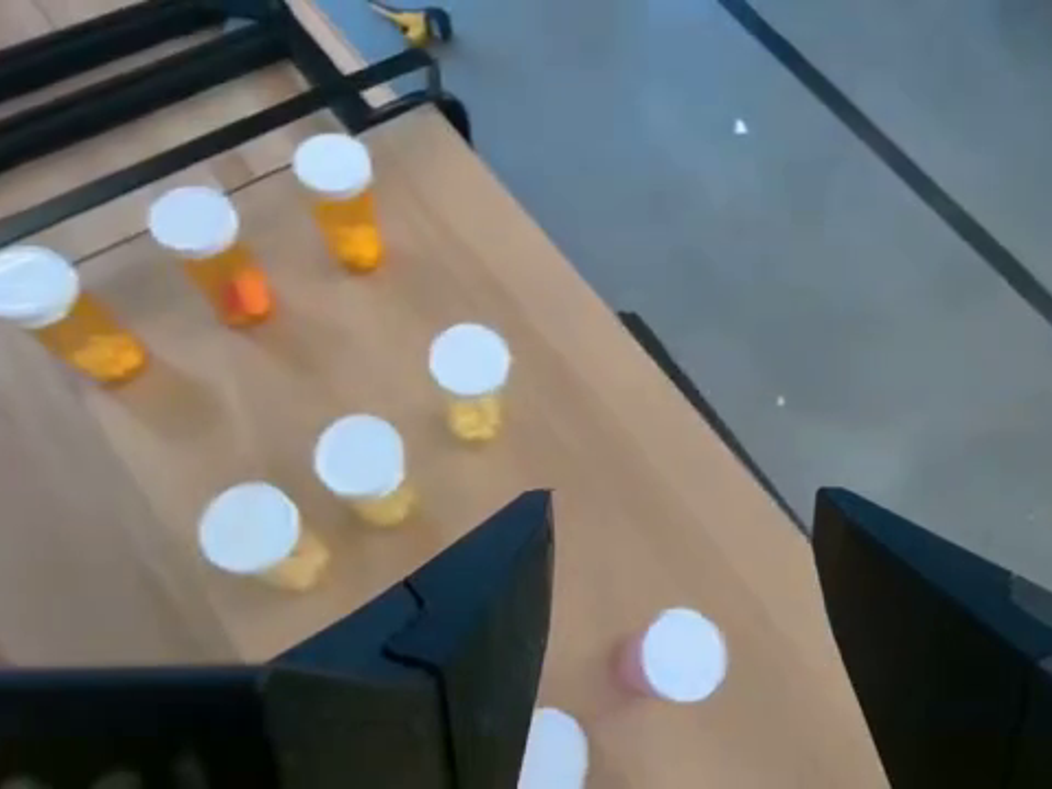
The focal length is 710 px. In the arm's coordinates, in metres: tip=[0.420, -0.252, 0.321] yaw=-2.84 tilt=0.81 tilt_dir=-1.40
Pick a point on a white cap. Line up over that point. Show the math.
White cap: pixel (27, 277)
Spot straight below the gripper: (589, 641)
Gap right in the image ≈ -0.190 m
Gap up in the image ≈ 0.099 m
Image right, in the arm's axes = (cos(yaw), sin(yaw)) = (cos(-2.84), sin(-2.84)) = (-0.955, -0.297)
Image up, in the arm's axes = (-sin(yaw), cos(yaw)) = (0.297, -0.955)
Move = gap right × image right + gap up × image up = -0.190 × (-0.955, -0.297) + 0.099 × (0.297, -0.955) = (0.211, -0.038) m
Goal = tip + move = (0.420, -0.252) + (0.211, -0.038) = (0.631, -0.290) m
Distance to move = √(0.211² + (-0.038)²) = 0.214 m
Lined up before moving (within 0.02 m)? 0.214 ≥ 0.02, so no
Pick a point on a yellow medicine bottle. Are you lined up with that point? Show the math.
Yellow medicine bottle: pixel (191, 222)
Spot straight below the gripper: (589, 641)
Gap right in the image ≈ -0.147 m
Gap up in the image ≈ 0.125 m
Image right, in the arm's axes = (cos(yaw), sin(yaw)) = (cos(-2.84), sin(-2.84)) = (-0.955, -0.297)
Image up, in the arm's axes = (-sin(yaw), cos(yaw)) = (0.297, -0.955)
Move = gap right × image right + gap up × image up = -0.147 × (-0.955, -0.297) + 0.125 × (0.297, -0.955) = (0.178, -0.076) m
Goal = tip + move = (0.420, -0.252) + (0.178, -0.076) = (0.598, -0.328) m
Distance to move = √(0.178² + (-0.076)²) = 0.194 m
Lined up (within 0.02 m)? 0.194 ≥ 0.02, so no
